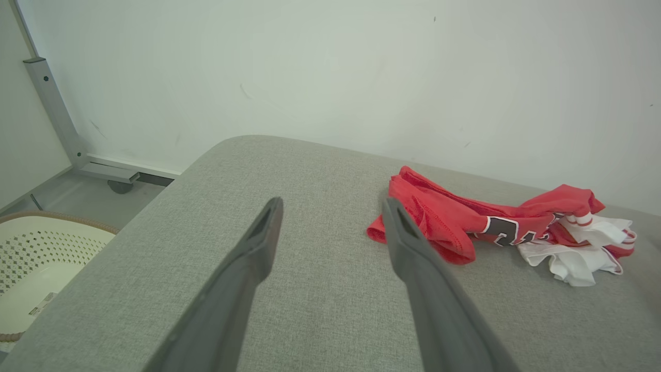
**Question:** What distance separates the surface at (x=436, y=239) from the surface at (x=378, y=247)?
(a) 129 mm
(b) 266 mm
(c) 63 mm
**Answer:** c

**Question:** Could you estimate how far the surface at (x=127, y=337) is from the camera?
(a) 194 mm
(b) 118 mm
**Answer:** a

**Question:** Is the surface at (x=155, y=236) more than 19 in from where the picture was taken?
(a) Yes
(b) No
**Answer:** b

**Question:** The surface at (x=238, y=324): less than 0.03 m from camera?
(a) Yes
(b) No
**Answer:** b

